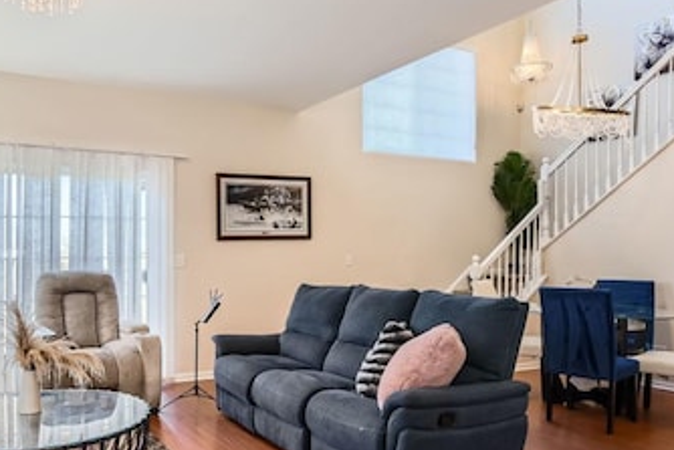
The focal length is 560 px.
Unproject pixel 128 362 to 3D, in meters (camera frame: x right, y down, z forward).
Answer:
(-1.46, 0.96, 3.70)

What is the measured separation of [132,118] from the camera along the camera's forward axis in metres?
4.79

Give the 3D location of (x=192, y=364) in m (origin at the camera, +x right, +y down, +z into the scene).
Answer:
(-1.35, 1.30, 5.05)

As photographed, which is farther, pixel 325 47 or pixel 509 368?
pixel 325 47

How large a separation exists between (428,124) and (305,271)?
7.89ft

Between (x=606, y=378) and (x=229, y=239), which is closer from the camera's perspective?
(x=606, y=378)

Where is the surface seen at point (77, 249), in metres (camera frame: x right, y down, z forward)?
(-2.17, 0.20, 4.40)

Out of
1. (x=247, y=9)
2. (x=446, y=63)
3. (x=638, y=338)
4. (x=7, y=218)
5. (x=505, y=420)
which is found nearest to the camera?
(x=505, y=420)

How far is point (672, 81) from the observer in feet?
19.9

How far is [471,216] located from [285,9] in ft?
14.4

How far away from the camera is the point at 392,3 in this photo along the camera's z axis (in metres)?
3.46

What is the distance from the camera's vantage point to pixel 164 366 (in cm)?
490

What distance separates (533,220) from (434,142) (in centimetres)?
140

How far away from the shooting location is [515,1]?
3.51 m

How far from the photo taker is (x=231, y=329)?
532 centimetres

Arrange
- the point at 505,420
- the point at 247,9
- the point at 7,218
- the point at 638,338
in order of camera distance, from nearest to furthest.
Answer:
the point at 505,420 → the point at 247,9 → the point at 7,218 → the point at 638,338

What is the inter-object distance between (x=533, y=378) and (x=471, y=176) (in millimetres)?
2461

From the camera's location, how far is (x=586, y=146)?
669 centimetres

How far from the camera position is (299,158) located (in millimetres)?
5824

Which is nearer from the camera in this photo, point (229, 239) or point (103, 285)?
point (103, 285)

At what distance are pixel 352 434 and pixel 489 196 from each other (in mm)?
5205

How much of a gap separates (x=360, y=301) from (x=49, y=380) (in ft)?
6.71

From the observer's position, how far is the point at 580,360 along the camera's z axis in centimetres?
435
